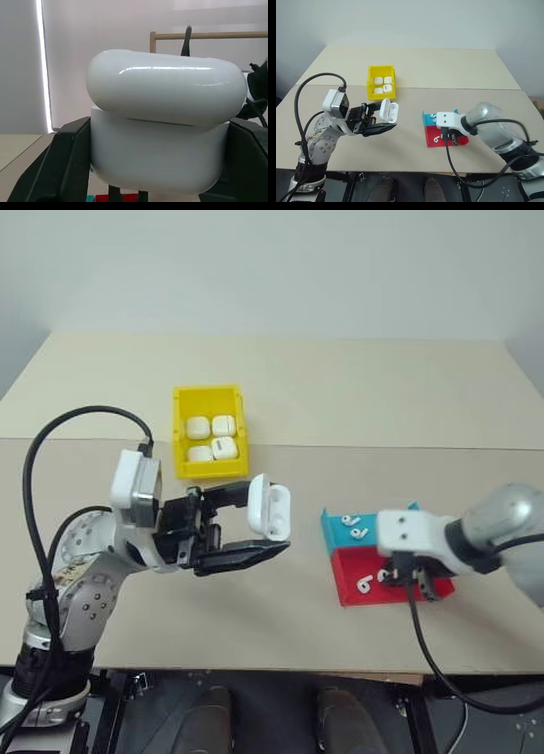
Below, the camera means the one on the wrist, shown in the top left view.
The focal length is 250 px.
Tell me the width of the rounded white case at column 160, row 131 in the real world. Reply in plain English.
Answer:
It measures about 50 millimetres.
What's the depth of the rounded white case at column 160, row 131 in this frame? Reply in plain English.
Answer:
Roughly 90 millimetres.
